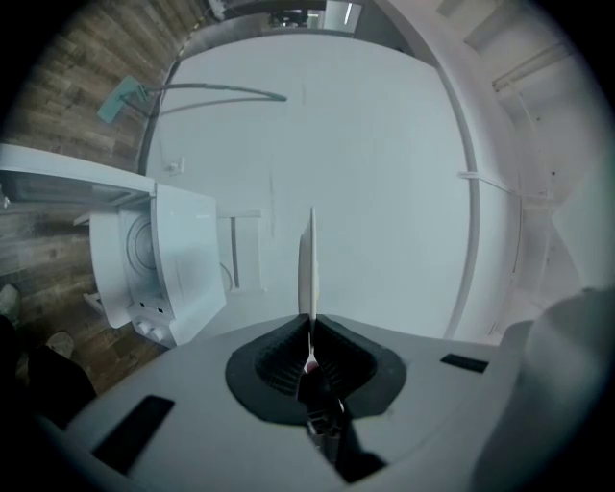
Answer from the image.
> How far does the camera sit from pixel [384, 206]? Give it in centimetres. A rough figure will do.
59 centimetres.
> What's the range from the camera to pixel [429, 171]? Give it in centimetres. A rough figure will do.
59 centimetres.
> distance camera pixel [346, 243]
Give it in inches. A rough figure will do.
24 inches.
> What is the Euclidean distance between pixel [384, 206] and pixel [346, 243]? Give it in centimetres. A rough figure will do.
25 centimetres.
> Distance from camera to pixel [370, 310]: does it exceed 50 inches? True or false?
False.
